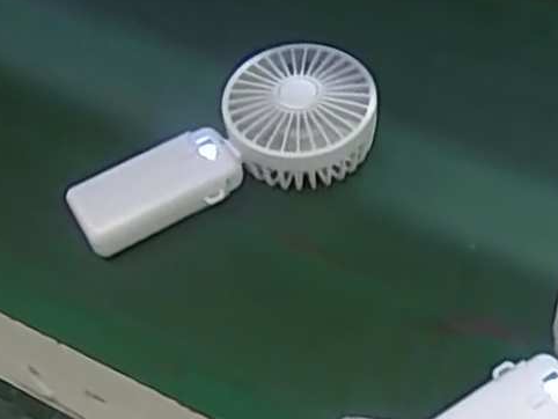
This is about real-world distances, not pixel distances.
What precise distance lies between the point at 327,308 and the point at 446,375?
0.07 metres

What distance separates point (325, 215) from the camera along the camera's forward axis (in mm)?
494

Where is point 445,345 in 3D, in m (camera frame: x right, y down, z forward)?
(0.089, 0.073, 0.459)

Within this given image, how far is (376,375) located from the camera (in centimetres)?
45.6

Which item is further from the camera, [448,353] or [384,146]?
[384,146]

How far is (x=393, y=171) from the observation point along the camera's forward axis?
50.8 cm

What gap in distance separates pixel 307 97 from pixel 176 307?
0.459ft

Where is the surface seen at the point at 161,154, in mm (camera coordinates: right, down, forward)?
(-66, -31, 486)

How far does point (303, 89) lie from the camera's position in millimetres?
499

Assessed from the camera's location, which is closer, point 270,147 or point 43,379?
point 43,379

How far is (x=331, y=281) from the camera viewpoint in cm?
47.6

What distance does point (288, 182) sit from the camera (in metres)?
0.50

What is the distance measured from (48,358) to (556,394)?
24.7 centimetres

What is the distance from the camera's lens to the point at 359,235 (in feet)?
1.59

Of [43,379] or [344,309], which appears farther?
[344,309]

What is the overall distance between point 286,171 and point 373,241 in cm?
6.3

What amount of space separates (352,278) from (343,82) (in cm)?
11.5

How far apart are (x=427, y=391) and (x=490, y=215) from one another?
11.1 centimetres

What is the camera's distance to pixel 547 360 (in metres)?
0.41

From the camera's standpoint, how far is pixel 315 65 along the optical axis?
20.14 inches

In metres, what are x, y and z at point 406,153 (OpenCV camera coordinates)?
(0.076, -0.033, 0.514)
